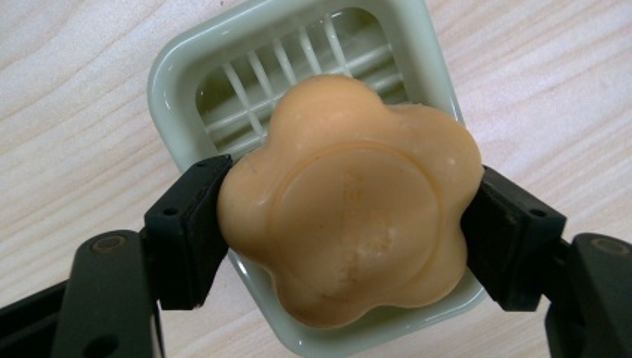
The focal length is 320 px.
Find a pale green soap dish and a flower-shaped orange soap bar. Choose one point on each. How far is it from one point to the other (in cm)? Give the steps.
Pale green soap dish: at (266, 39), depth ≈ 10.3 cm
Flower-shaped orange soap bar: at (345, 199), depth ≈ 7.3 cm
Offset in the image plane ≈ 5.4 cm
Depth offset = 10.3 - 7.3 = 3.0 cm
Straight-line distance = √(offset in the image plane² + depth offset²) = √(5.4² + 3.0²) = 6.2 cm
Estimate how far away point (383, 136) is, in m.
0.072
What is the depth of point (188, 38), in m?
0.089
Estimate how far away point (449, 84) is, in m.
0.098
